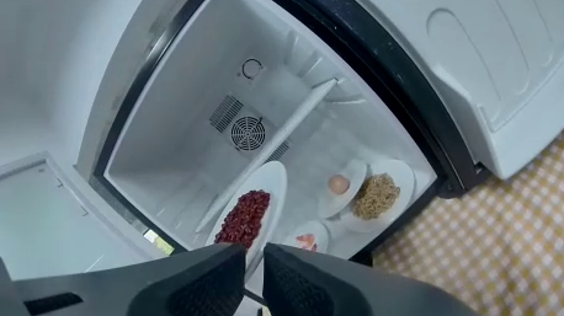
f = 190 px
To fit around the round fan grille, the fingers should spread 8.0 centimetres.
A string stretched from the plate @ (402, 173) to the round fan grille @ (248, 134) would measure 32.6 centimetres.
